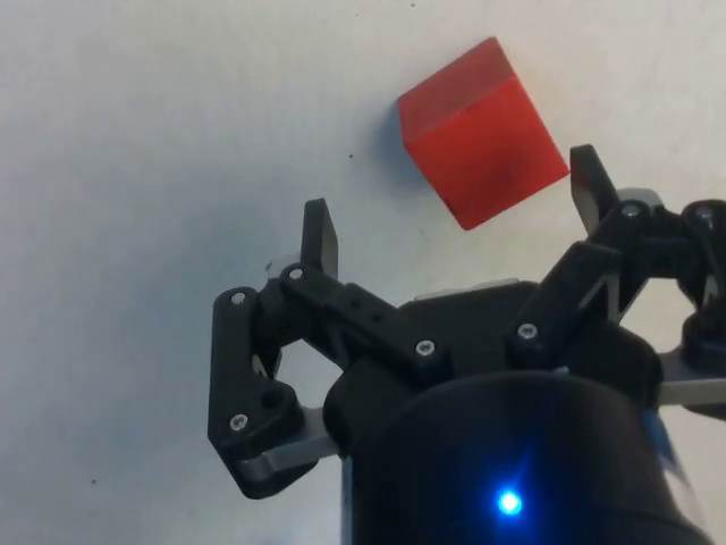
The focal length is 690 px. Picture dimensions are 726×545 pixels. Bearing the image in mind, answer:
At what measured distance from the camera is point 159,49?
0.980ft

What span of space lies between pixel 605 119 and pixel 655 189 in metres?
0.047

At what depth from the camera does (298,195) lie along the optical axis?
0.339 metres

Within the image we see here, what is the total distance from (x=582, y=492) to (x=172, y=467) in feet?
1.303

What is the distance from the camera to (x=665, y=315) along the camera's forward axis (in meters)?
0.383

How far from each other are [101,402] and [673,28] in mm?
364

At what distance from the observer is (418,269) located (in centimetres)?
36.5

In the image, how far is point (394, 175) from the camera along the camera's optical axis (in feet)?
1.093

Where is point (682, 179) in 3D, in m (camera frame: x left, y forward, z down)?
(-0.153, 0.336, -0.051)

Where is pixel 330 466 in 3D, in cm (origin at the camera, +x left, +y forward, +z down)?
(2.3, 45.5, 11.9)

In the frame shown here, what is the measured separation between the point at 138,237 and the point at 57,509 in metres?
0.239

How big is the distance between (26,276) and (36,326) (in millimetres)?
34

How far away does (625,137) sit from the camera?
32.3cm

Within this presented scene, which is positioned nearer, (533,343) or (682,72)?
(533,343)

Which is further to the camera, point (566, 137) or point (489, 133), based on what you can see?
point (566, 137)

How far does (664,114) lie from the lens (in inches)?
12.44

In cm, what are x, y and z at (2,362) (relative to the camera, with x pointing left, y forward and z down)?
(20.9, 40.2, 4.5)

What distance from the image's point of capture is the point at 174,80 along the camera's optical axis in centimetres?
30.6

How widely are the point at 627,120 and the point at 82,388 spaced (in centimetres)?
33.4

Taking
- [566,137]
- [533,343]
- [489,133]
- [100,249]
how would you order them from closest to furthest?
[533,343] < [489,133] < [566,137] < [100,249]

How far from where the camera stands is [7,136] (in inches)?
12.68

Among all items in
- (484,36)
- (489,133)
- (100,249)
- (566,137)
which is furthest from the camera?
(100,249)

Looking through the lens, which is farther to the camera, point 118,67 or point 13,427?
point 13,427
